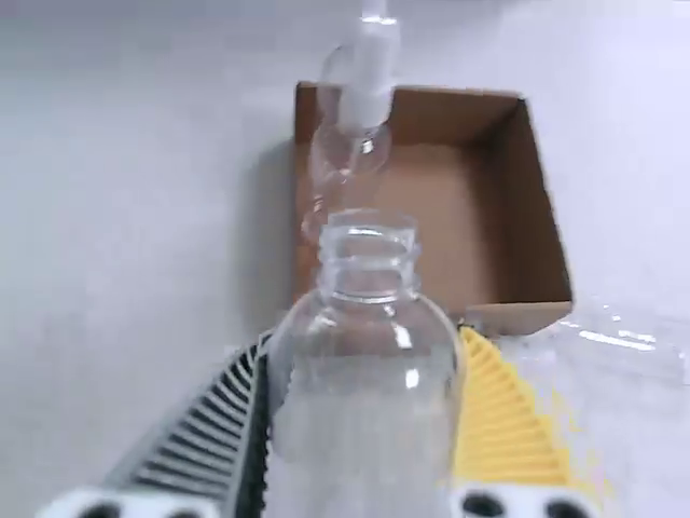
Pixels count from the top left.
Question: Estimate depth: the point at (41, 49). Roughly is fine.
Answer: Roughly 0.36 metres

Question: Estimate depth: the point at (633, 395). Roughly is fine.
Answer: Roughly 0.30 metres

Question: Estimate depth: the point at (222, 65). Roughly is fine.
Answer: Roughly 0.37 metres

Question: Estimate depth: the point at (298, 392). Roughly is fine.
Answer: Roughly 0.10 metres

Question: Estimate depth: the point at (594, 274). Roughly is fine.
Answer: Roughly 0.34 metres

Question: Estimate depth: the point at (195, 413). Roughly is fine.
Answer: Roughly 0.09 metres

